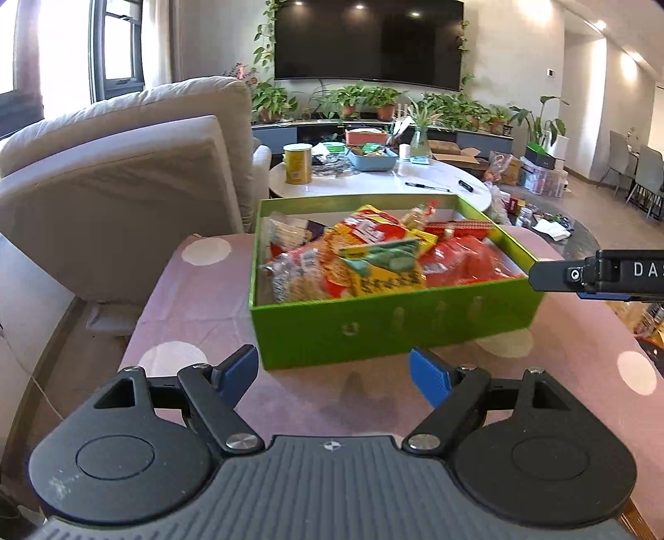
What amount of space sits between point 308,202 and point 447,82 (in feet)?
8.524

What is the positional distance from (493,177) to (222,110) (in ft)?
8.058

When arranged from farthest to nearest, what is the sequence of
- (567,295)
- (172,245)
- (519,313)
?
1. (172,245)
2. (567,295)
3. (519,313)

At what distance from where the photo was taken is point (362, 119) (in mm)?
2177

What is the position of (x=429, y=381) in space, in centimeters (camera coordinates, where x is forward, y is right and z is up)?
(11.2, 3.8, -4.0)

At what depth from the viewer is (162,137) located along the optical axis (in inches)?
14.48

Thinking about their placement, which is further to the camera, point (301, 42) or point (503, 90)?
point (503, 90)

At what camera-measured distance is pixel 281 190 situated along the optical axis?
0.881 m

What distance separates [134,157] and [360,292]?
1.236ft

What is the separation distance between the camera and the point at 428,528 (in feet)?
0.118

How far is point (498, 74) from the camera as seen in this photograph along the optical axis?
213.5cm

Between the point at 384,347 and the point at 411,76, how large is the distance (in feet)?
8.532

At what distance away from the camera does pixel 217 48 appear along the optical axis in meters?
1.763

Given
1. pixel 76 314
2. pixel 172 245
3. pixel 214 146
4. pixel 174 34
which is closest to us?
pixel 214 146

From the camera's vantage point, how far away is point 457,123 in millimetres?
2257

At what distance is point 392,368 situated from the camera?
0.825 ft

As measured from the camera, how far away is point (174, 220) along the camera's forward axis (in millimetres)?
486

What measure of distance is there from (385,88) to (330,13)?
76.3 centimetres

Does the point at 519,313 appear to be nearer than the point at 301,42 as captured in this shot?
Yes

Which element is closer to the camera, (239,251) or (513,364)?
(513,364)

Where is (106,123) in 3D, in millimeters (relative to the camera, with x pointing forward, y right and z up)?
(374, -382, 260)

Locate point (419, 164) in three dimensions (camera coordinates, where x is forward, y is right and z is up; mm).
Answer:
(1143, 347, 447)

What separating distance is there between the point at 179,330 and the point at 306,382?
0.140 metres
